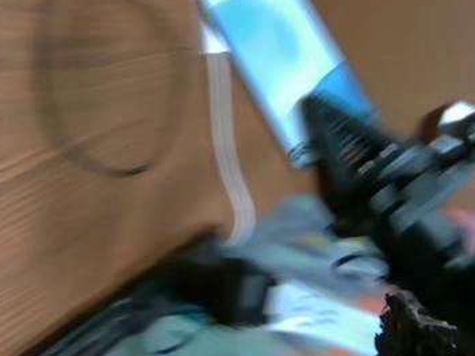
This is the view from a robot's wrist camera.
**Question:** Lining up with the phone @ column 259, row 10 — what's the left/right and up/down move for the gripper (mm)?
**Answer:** Roughly 63 millimeters to the right and 30 millimeters up.

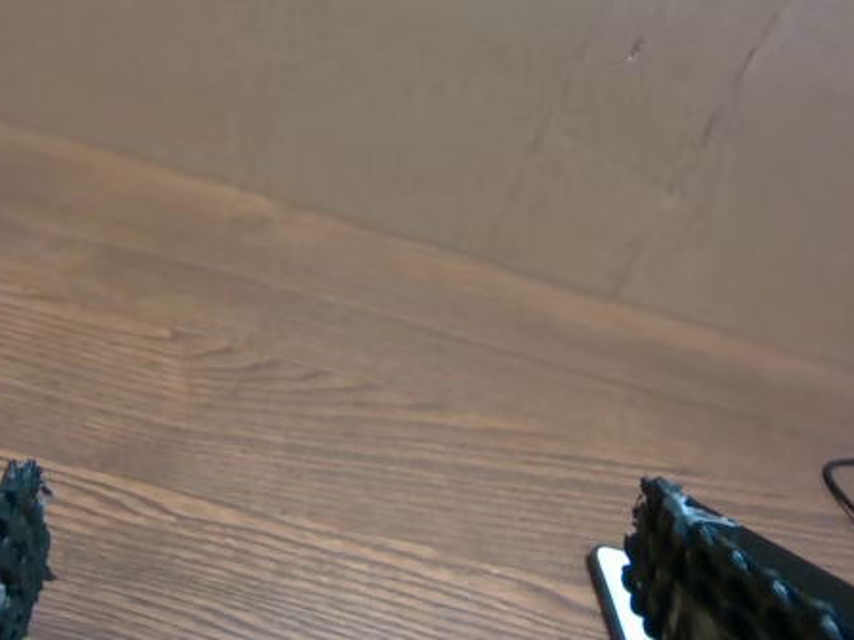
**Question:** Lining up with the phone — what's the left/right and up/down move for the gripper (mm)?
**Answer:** Roughly 137 millimeters to the right and 195 millimeters down.

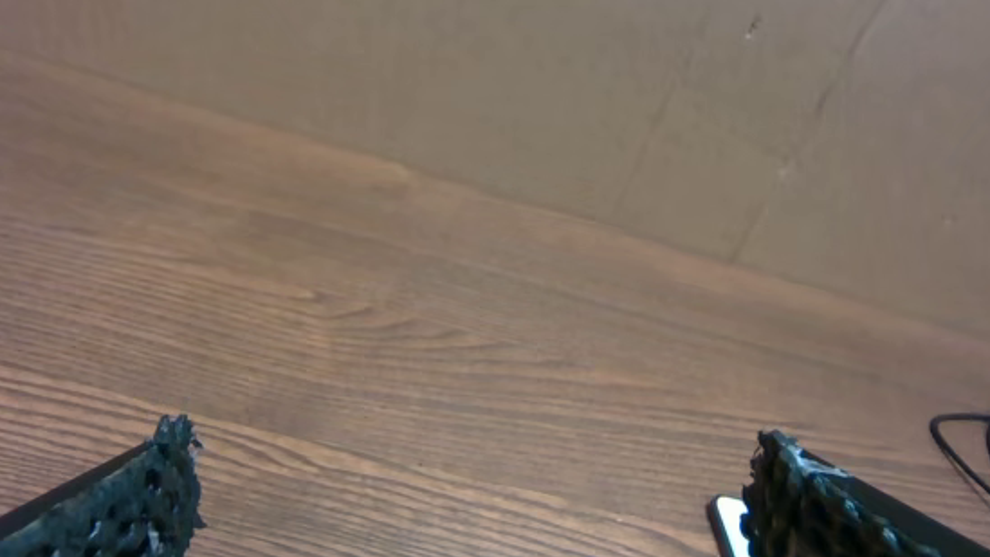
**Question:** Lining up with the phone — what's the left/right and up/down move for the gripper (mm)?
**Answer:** Roughly 137 millimeters to the right and 195 millimeters down.

